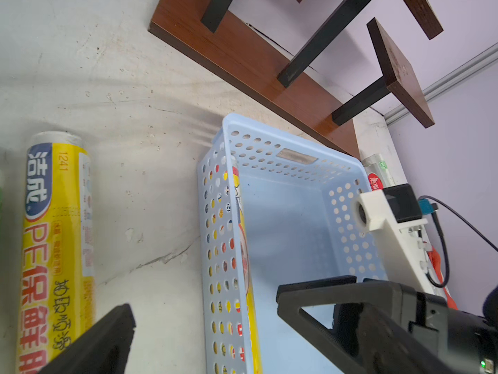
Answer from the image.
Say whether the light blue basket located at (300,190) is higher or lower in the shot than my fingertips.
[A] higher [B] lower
[A]
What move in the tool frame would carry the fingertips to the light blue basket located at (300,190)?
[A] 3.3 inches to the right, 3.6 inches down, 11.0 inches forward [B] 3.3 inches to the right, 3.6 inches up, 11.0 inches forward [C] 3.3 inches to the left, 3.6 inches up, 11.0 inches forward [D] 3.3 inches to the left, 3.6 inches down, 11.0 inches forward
[A]
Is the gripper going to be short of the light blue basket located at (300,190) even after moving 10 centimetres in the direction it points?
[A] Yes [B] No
[A]
